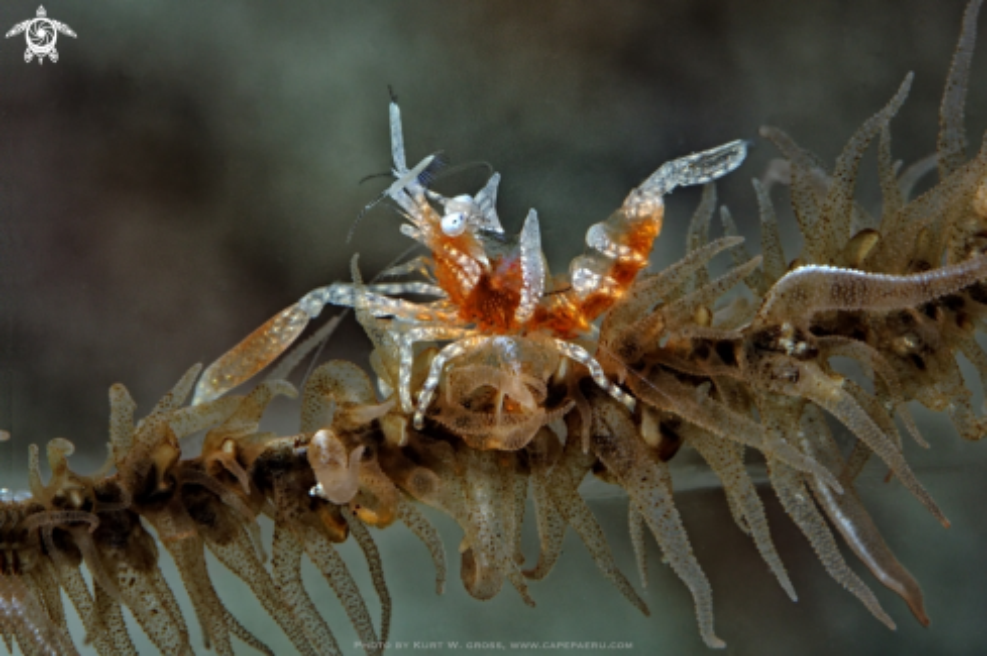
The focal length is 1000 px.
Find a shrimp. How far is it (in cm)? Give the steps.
Pixel: (485, 279)
Edges: (202, 376), (743, 158)
Size in pixels = sqrt((743 - 202)^2 + (376 - 158)^2) = 583 px
Real size: about 1.9 cm
Depth = focal length * real size / size in pixels = 1000 * 1.9 / 583 = 3.3 cm
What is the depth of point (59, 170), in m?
0.04
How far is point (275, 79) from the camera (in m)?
0.04
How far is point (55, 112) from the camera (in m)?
0.04
